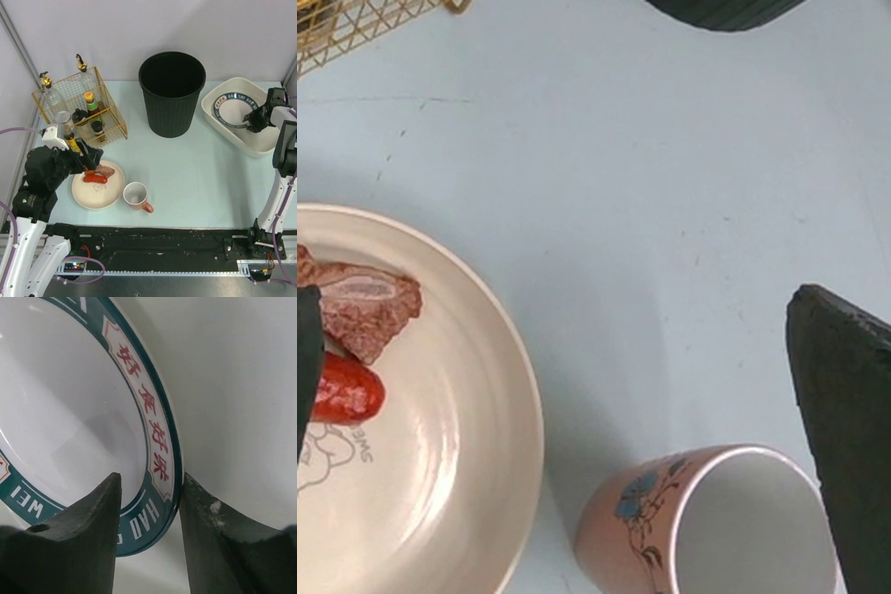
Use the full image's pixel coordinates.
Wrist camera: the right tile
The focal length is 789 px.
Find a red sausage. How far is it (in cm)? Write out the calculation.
Location: (348, 389)
Endpoints: (345, 425), (356, 361)
Size in the image = sqrt((356 - 345)^2 + (425 - 361)^2) = 65 px
True size ≈ 2.6 cm
Distance = focal length * true size / size in the image = 789 * 2.6 / 65 = 31.6 cm
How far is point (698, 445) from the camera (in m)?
0.42
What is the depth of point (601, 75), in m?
0.46
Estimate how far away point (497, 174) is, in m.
0.41
